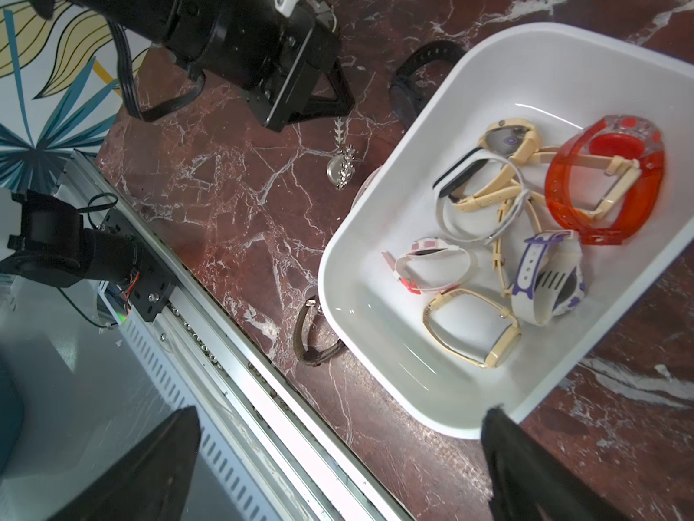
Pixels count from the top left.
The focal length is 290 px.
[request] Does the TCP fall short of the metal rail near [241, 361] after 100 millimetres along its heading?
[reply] yes
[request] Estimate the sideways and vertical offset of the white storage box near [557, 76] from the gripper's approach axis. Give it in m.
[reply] 0.158 metres right, 0.102 metres up
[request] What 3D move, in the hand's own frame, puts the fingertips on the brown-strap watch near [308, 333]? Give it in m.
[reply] 0.029 metres left, 0.115 metres down, 0.177 metres forward
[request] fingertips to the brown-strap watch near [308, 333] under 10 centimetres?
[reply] no
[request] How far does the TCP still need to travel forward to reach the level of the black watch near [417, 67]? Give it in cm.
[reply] 27.4 centimetres
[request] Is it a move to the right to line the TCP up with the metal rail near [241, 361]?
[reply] no
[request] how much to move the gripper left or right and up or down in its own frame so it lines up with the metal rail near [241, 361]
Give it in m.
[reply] 0.108 metres left, 0.161 metres down
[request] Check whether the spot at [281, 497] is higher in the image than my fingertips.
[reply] no
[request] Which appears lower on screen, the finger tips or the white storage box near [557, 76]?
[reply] the finger tips
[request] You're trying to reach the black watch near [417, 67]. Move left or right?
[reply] right
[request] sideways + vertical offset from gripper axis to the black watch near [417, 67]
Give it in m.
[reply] 0.079 metres right, 0.114 metres up
